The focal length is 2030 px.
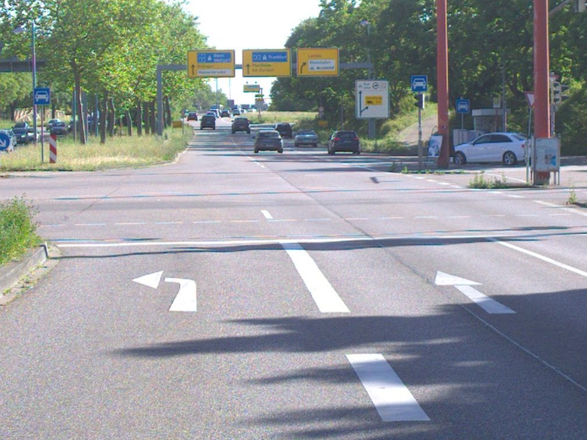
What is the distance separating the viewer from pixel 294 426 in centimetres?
1065

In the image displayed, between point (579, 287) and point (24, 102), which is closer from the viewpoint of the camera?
point (579, 287)

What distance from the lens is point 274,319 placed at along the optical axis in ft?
54.2

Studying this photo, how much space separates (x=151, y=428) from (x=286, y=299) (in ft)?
26.2

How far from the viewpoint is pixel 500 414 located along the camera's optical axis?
36.5 ft

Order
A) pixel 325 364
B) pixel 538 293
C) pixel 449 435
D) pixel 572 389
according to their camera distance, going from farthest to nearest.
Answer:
pixel 538 293, pixel 325 364, pixel 572 389, pixel 449 435

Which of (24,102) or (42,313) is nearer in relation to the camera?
(42,313)

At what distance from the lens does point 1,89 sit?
69314 millimetres

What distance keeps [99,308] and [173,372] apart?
4.66 meters

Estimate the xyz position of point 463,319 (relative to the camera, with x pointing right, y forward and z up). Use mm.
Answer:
(1389, 16684, -804)

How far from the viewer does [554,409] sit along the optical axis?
11370 millimetres

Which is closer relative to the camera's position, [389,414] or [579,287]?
[389,414]

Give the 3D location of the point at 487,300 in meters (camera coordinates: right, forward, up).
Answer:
(1.76, 18.46, -0.72)

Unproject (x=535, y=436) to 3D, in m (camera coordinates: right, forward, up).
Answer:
(1.21, 10.24, -1.08)

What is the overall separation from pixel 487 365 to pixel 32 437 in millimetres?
4223

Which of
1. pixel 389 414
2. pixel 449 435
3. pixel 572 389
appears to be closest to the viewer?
pixel 449 435

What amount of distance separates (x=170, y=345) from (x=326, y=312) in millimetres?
2939

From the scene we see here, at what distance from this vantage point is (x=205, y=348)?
1422cm

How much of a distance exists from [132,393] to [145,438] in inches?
67.5

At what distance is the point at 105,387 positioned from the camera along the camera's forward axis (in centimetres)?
1203

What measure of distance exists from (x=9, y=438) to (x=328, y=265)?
1301cm

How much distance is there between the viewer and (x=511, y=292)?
63.0 feet

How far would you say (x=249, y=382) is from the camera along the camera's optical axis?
12.3 metres
